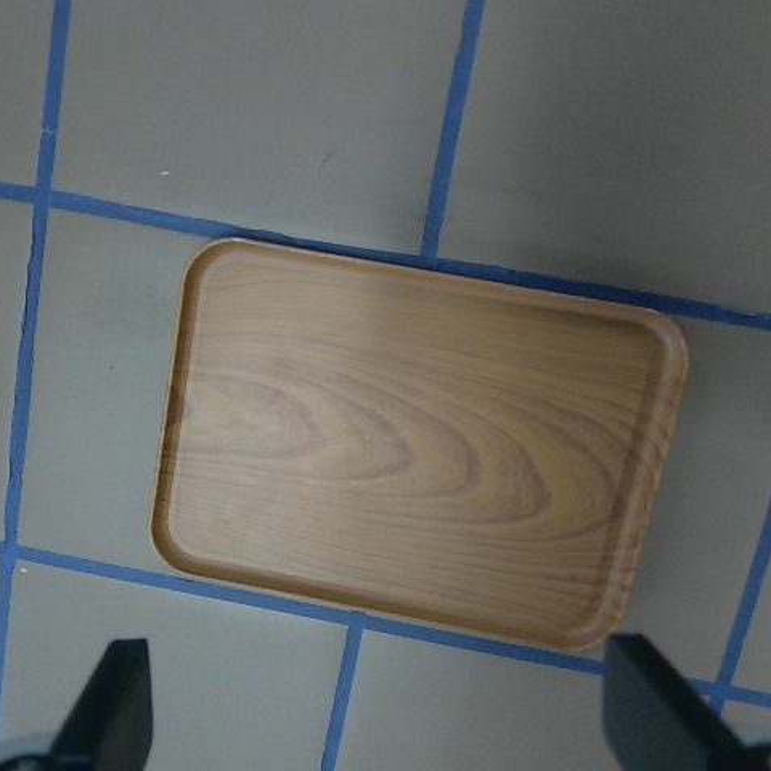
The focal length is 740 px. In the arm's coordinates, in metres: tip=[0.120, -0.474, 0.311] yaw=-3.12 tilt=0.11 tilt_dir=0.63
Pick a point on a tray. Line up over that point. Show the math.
Tray: at (403, 442)
Going straight down, the gripper lands at: (379, 396)
Gap right in the image ≈ 0.016 m
Gap up in the image ≈ -0.029 m
Image right, in the arm's axes = (cos(yaw), sin(yaw)) = (cos(-3.12), sin(-3.12)) = (-1.000, -0.022)
Image up, in the arm's axes = (-sin(yaw), cos(yaw)) = (0.022, -1.000)
Move = gap right × image right + gap up × image up = 0.016 × (-1.000, -0.022) + (-0.029) × (0.022, -1.000) = (-0.017, 0.029) m
New position = tip + move = (0.120, -0.474) + (-0.017, 0.029) = (0.103, -0.445) m
Length of the move = √((-0.017)² + 0.029²) = 0.034 m
Lined up before the move (within 0.02 m)? 0.034 ≥ 0.02, so no
